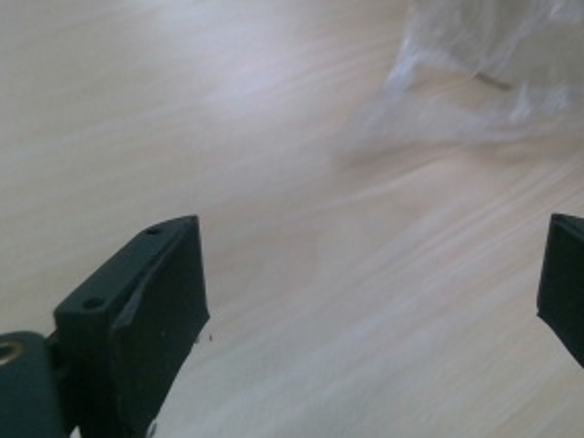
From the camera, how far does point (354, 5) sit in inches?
13.69

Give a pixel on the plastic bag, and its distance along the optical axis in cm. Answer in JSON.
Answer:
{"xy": [560, 48], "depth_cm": 26.1}

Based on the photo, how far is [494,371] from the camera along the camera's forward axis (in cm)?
17.3

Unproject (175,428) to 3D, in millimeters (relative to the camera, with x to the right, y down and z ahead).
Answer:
(-41, 75, 164)

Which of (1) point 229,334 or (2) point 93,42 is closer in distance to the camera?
(1) point 229,334

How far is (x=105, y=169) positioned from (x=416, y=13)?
22.6 centimetres

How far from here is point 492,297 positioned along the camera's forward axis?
193 mm

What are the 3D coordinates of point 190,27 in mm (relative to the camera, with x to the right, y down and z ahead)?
(-73, -138, 326)

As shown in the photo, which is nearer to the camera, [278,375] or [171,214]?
[278,375]

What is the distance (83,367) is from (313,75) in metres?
0.257

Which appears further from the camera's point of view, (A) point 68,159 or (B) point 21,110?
(B) point 21,110

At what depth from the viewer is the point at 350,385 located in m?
0.172

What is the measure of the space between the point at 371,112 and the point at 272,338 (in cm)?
15.3

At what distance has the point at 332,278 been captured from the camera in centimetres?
20.0

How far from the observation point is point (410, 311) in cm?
19.0

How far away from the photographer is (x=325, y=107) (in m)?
0.272

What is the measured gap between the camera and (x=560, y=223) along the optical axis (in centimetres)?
8.6

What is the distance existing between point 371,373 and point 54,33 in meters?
0.309
